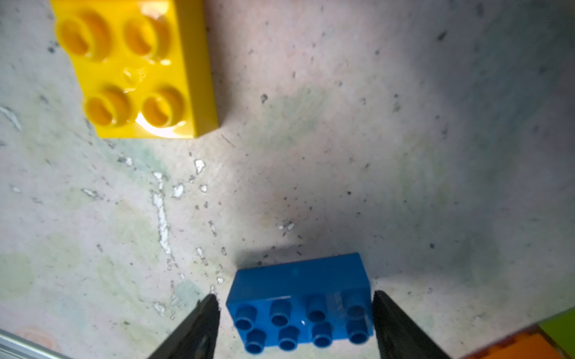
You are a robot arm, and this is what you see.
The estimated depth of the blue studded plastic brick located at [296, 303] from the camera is 87 millimetres.
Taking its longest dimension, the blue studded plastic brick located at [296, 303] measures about 61 millimetres.
